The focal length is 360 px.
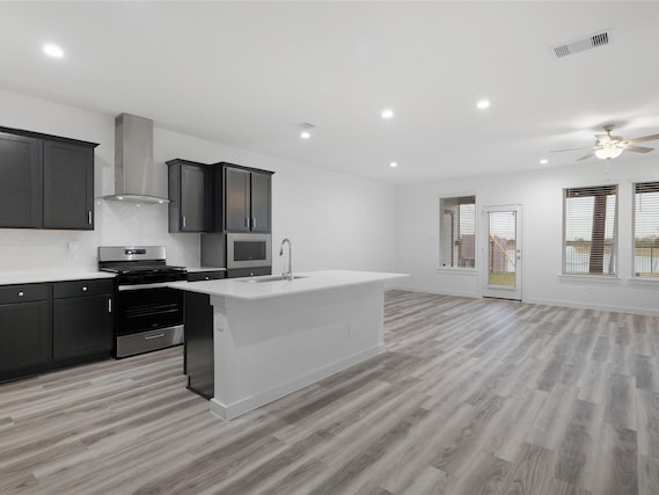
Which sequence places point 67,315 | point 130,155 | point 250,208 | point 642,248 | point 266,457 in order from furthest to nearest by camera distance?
point 642,248
point 250,208
point 130,155
point 67,315
point 266,457

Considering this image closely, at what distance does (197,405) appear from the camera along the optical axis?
288 cm

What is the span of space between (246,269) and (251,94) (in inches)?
97.8

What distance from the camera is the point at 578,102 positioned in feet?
12.7

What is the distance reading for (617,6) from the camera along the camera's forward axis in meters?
2.32

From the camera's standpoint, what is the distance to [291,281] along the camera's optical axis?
3.40 meters

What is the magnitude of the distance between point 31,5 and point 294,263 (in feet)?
16.7

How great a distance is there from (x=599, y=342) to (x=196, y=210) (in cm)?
564

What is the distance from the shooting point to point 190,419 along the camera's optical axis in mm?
2662

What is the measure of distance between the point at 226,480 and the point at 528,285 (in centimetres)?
746

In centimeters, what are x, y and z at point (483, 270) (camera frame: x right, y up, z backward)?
(357, -54, -822)

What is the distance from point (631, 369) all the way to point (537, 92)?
2.99m

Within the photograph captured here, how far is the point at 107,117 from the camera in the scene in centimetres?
452

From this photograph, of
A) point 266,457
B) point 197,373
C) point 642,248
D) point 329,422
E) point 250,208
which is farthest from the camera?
point 642,248

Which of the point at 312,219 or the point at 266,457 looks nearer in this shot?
the point at 266,457

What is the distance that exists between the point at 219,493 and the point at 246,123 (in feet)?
13.5

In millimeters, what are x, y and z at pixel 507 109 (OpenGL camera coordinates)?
(2081, 1605, -4127)

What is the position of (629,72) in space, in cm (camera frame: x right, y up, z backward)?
(273, 159, -318)

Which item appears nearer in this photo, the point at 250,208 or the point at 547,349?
the point at 547,349

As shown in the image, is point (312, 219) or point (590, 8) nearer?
point (590, 8)

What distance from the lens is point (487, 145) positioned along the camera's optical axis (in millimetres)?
5677

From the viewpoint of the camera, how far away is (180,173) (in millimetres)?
4916

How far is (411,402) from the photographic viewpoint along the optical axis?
2.88 m
